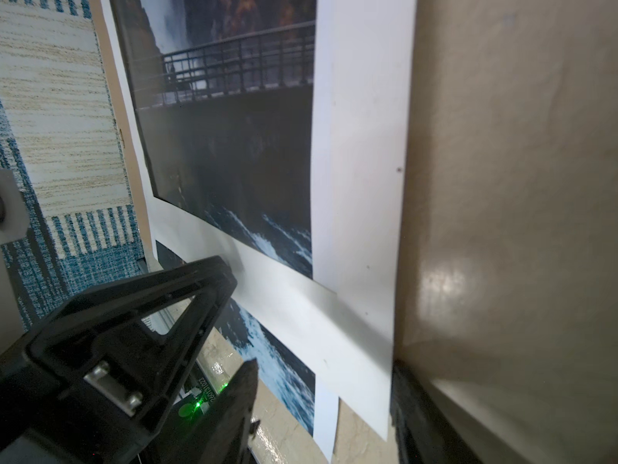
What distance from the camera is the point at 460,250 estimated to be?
68 mm

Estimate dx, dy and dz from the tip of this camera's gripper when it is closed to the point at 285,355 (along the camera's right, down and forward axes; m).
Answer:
(-0.018, 0.018, 0.059)

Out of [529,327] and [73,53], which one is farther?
[73,53]

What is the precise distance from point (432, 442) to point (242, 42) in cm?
13.9

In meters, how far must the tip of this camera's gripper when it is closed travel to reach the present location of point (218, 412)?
0.037

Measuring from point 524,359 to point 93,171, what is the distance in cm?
55.9

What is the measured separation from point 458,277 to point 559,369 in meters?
0.028

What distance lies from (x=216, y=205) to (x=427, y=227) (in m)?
0.132

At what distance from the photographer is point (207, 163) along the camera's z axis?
160 millimetres

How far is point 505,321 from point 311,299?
2.96 inches

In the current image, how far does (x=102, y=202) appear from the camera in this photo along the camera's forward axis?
1.505ft

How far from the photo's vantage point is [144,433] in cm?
12.5

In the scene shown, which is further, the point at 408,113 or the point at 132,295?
the point at 132,295

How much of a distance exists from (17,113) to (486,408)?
21.90 inches

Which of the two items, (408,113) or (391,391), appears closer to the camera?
(408,113)

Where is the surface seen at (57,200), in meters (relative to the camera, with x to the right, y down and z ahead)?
(-0.385, -0.046, 0.421)

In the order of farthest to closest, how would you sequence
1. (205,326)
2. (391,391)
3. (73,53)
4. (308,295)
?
(73,53), (205,326), (308,295), (391,391)

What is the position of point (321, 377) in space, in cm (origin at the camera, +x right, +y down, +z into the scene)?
(0.7, 6.8, 13.2)

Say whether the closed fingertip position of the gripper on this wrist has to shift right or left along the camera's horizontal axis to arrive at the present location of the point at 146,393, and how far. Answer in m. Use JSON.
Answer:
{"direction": "left", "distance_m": 0.081}

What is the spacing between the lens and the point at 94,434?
12.1cm

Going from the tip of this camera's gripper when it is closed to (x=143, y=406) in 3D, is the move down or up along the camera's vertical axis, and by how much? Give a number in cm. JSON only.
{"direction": "down", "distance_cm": 2.6}

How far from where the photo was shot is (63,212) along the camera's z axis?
0.431 metres

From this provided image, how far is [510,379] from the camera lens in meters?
0.067

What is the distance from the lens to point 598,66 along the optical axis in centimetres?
4.3

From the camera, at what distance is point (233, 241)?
0.540 feet

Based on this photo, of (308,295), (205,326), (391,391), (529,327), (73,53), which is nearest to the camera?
(529,327)

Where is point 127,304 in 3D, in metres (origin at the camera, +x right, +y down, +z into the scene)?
(-0.085, 0.032, 0.127)
